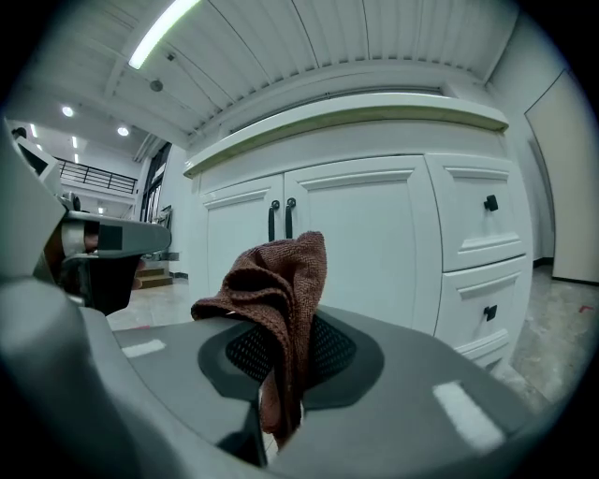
**How far is the point at (304, 187) from where the picture was taken?**
roughly 27.4 cm

**How far is the point at (306, 354) from where the picture was taken?**
roughly 8.1 cm

**How far is the rust-brown cloth near (276, 290) from where the picture was taken?**
roughly 7.7 cm

